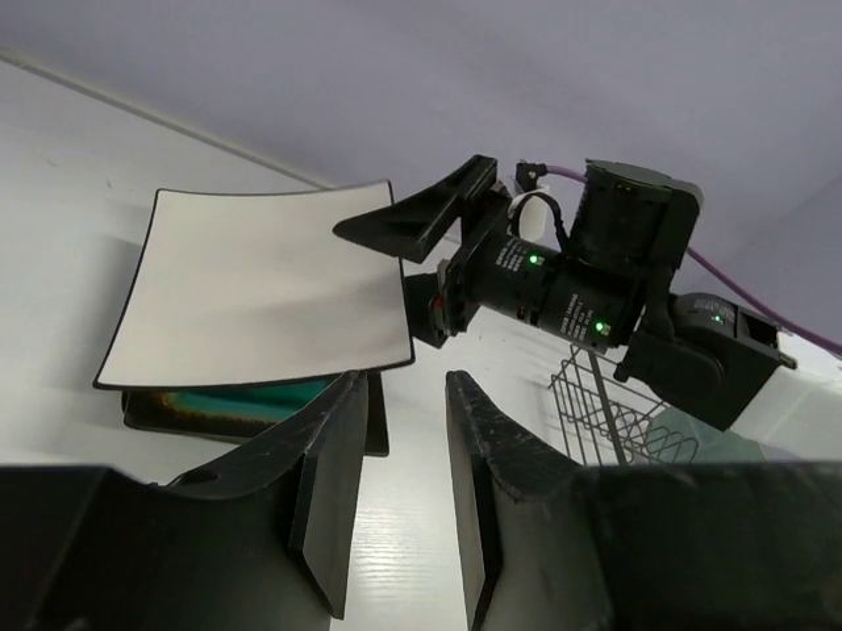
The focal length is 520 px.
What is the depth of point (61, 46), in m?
0.569
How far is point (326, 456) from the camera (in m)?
0.097
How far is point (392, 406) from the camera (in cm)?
52.6
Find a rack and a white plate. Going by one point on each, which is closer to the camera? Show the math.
Rack: pixel (592, 395), depth ≈ 74.0 cm
White plate: pixel (263, 283), depth ≈ 40.3 cm
Comparison: 40.3 < 74.0
Answer: white plate
